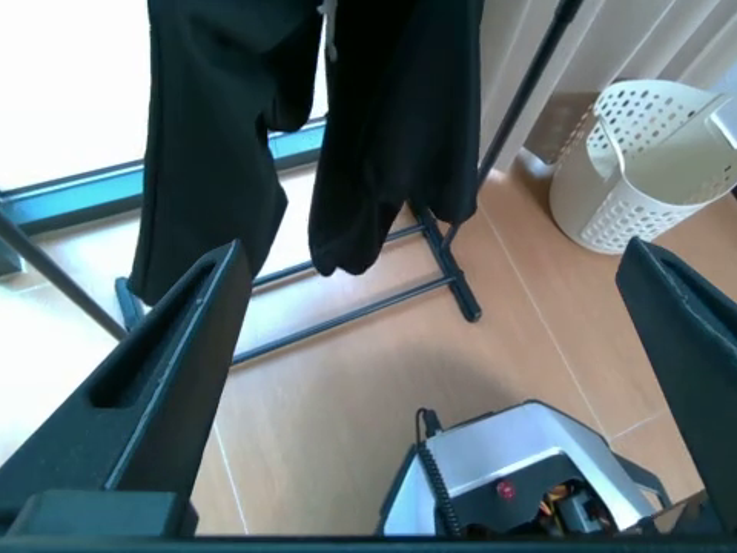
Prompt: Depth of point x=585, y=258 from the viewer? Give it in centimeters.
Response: 135.7 cm

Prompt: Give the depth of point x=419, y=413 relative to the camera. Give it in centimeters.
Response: 111.0 cm

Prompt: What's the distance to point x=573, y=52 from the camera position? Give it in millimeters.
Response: 986 mm

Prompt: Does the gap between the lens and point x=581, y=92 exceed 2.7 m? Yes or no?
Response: no

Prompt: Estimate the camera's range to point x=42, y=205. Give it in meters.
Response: 1.245 m

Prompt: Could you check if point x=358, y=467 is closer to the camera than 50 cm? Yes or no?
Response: no

